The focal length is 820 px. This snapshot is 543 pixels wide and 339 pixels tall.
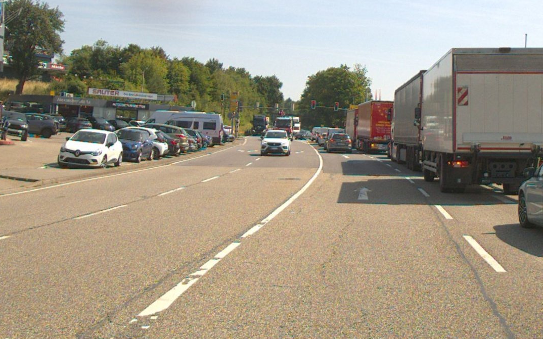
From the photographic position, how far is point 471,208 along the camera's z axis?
17634 mm

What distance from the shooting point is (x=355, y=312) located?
281 inches

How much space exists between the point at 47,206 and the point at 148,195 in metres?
4.05

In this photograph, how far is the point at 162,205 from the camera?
1812 cm

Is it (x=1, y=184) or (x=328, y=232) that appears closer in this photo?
(x=328, y=232)

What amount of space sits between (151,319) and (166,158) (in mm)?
35005

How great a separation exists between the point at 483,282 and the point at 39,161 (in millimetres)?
27191

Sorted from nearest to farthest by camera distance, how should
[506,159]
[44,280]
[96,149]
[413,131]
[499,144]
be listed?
[44,280]
[499,144]
[506,159]
[96,149]
[413,131]

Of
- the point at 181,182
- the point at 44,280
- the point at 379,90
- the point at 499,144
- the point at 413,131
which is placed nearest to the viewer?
the point at 44,280

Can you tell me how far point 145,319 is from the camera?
22.6ft

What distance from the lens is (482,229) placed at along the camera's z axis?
13.8 metres

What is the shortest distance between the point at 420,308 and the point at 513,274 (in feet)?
7.39

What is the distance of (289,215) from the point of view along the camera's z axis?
51.9 ft

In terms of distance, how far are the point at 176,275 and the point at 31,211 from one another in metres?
8.42

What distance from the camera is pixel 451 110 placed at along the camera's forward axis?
20.3m

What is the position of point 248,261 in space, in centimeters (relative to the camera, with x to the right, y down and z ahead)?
(-28, 107, 1007)

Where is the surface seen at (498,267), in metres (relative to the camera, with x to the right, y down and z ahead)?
(2.70, 1.11, 9.68)

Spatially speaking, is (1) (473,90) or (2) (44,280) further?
(1) (473,90)

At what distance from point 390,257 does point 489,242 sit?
91.9 inches

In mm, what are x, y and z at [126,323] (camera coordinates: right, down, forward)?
(-1184, 1196, 6792)

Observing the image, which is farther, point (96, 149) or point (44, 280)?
point (96, 149)

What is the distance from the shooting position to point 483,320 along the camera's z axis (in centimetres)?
695

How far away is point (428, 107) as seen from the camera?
26.6m
